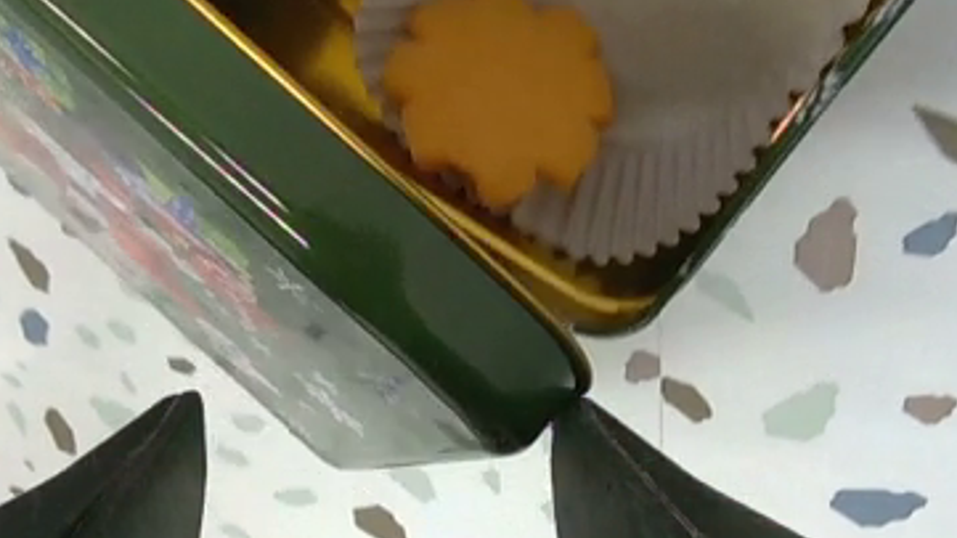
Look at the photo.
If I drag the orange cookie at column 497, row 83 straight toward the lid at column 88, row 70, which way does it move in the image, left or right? left
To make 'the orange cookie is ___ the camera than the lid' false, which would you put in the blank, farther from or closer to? closer to
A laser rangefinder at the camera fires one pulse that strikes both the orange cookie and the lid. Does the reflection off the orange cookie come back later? yes
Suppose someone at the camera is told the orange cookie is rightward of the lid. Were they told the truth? yes
